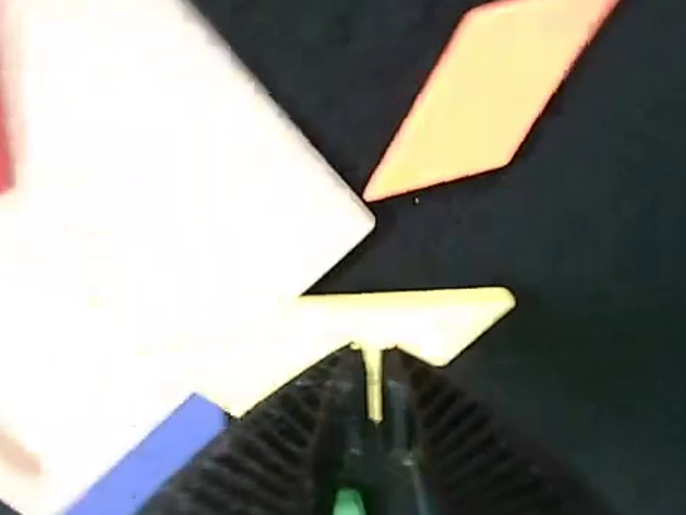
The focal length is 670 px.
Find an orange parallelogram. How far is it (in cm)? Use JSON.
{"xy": [496, 76], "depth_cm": 16.0}
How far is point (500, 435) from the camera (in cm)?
10.5
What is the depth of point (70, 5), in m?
0.147
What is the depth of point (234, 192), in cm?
16.4
